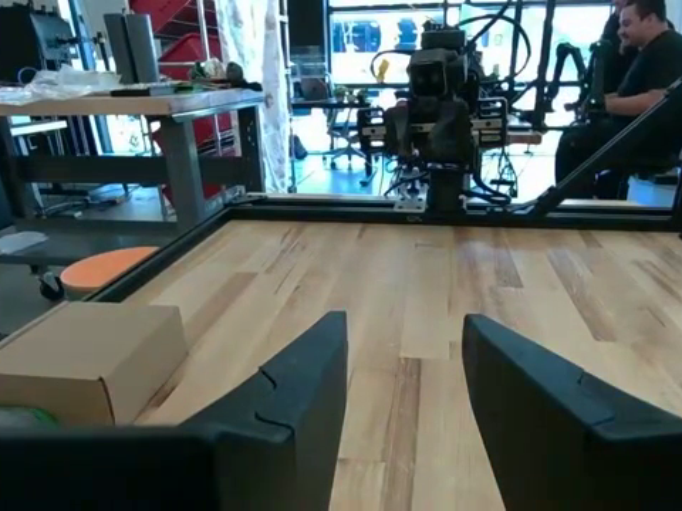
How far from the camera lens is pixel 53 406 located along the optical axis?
0.32 metres

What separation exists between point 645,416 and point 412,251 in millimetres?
537

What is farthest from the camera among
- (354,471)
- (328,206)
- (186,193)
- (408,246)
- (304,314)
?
(186,193)

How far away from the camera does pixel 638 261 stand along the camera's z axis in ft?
1.75

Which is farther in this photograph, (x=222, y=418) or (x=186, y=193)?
(x=186, y=193)

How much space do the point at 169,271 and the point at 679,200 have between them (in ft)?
2.41

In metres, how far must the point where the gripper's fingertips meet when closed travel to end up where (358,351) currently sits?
0.30

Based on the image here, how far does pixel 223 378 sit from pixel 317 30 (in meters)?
3.09

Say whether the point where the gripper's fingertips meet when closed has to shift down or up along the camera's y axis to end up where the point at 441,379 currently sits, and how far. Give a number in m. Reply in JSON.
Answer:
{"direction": "down", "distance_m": 0.079}

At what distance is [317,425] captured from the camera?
0.07 metres

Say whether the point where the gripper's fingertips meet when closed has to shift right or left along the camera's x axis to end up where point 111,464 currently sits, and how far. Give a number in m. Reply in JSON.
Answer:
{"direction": "left", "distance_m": 0.034}

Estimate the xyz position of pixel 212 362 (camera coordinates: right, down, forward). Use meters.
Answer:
(-0.109, 0.091, 0.397)

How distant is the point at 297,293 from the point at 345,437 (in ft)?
0.71

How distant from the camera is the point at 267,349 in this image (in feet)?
1.35

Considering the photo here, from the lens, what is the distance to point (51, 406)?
1.046ft

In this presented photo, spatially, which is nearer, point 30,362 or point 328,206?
point 30,362

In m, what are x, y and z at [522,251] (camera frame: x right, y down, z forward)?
(0.232, -0.004, 0.576)

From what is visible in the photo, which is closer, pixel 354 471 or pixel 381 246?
pixel 354 471

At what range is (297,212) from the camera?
73.4 centimetres

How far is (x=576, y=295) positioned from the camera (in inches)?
18.35

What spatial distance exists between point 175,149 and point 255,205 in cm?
73.3

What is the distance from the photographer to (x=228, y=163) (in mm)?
2010

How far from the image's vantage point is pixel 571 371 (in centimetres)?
7.3

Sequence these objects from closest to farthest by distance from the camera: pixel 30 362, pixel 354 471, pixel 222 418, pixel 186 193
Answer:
1. pixel 222 418
2. pixel 354 471
3. pixel 30 362
4. pixel 186 193

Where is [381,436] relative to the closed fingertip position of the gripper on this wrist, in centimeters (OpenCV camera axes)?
(1.1, 10.3, 20.1)

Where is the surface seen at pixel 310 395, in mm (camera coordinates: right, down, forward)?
(-4, 20, 66)

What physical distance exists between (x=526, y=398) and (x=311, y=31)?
3.33 metres
